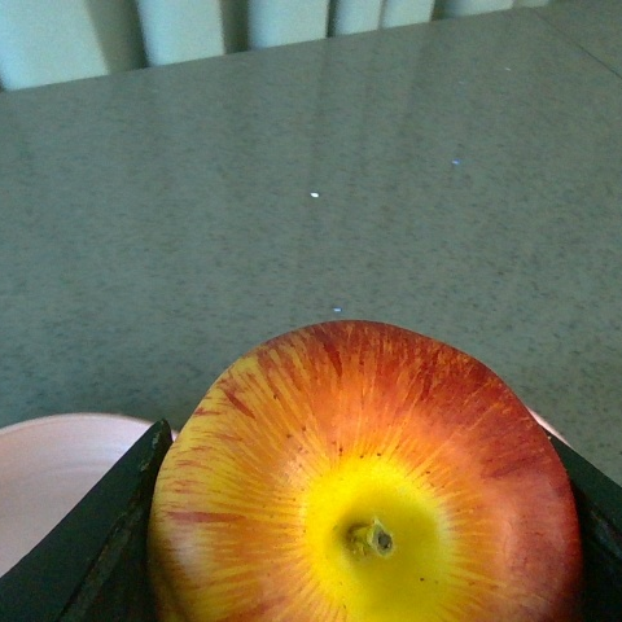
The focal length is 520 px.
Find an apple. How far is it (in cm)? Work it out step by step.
Pixel: (359, 473)
Edge pixels: (161, 471), (564, 471)
Span in the image = 564 − 161 = 403 px
Real span ≈ 6.0 cm
Distance = focal length × real span / span in the image = 520 × 6.0 / 403 = 7.7 cm
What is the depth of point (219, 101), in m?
0.451
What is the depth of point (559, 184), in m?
0.408
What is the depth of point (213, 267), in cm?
34.1
